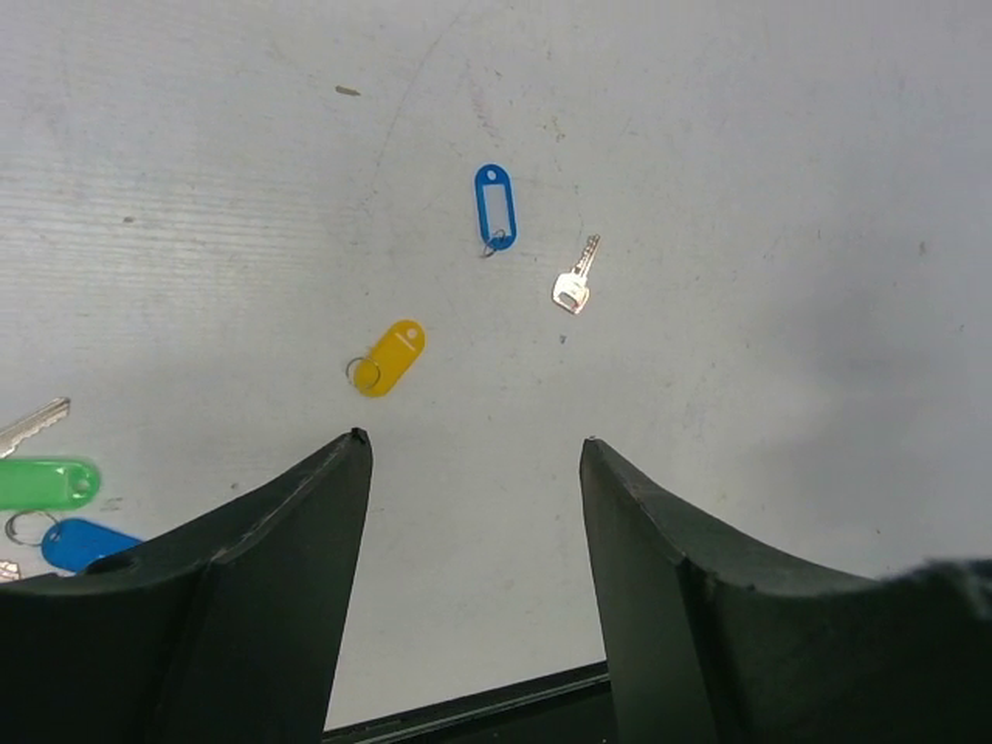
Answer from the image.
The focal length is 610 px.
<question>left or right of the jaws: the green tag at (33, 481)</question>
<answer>left</answer>
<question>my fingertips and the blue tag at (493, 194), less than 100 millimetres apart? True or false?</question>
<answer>false</answer>
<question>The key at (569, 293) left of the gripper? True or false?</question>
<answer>false</answer>
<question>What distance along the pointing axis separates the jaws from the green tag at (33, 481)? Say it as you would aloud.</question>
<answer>forty-eight millimetres</answer>
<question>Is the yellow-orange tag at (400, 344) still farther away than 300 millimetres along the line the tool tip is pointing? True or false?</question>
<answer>false</answer>
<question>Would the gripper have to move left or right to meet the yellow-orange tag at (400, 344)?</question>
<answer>left</answer>
